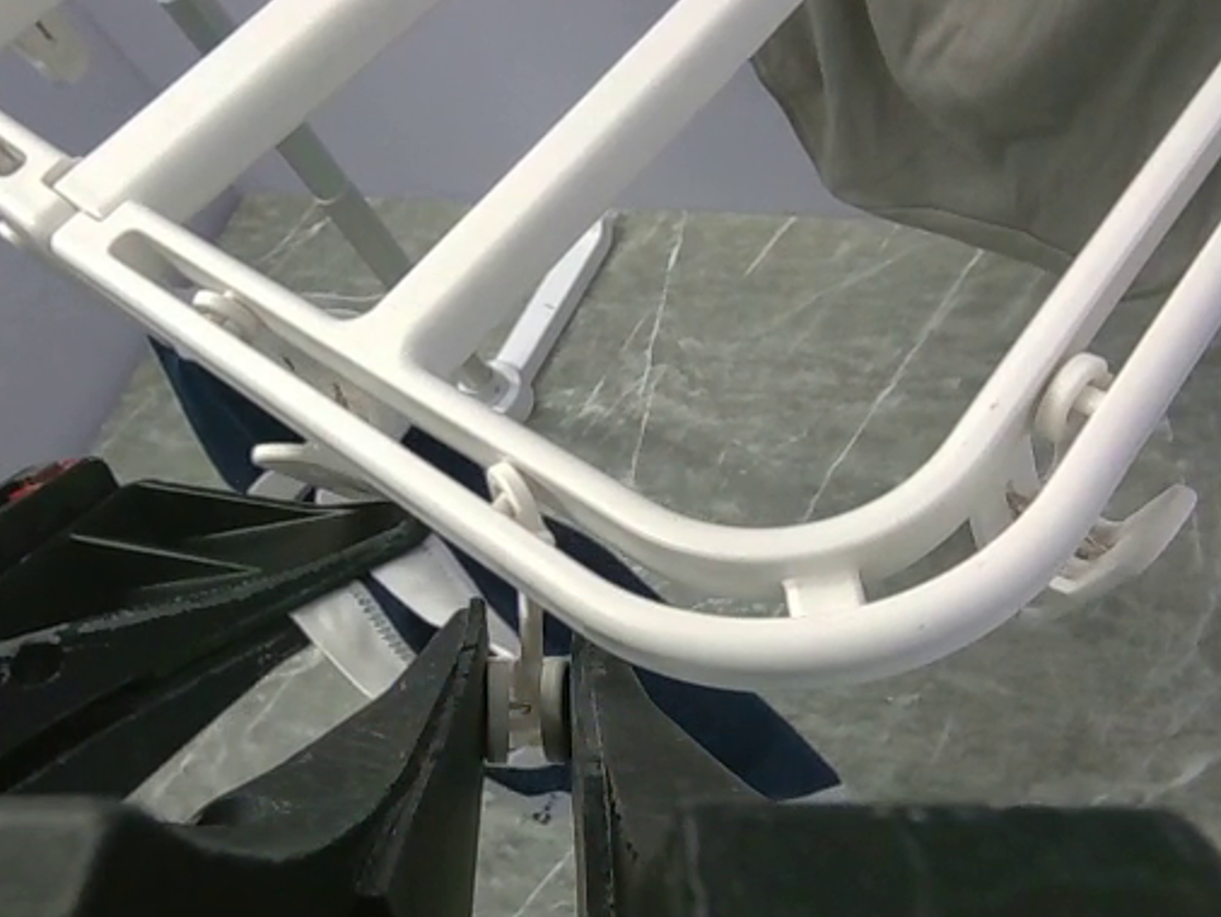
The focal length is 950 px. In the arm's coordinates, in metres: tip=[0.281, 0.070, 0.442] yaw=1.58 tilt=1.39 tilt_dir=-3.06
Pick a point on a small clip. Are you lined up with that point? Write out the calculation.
Small clip: pixel (527, 710)
Going straight down, the gripper lands at: (864, 915)
Offset right in the picture: about 0.004 m
Offset up in the picture: about -0.015 m, ignoring height (the point only appears above the landing spot because of the viewpoint)
Picture right, in the arm's axes = (cos(yaw), sin(yaw)) = (cos(1.58), sin(1.58)) = (-0.009, 1.000)
Picture up, in the arm's axes = (-sin(yaw), cos(yaw)) = (-1.000, -0.009)
Move = offset right * picture right + offset up * picture up = 0.004 * (-0.009, 1.000) + (-0.015) * (-1.000, -0.009) = (0.015, 0.004) m
Target = tip + move = (0.281, 0.070) + (0.015, 0.004) = (0.296, 0.074) m
Length of the move = sqrt(0.015^2 + 0.004^2) = 0.016 m
Lined up (within 0.02 m)? 0.016 < 0.02, so yes
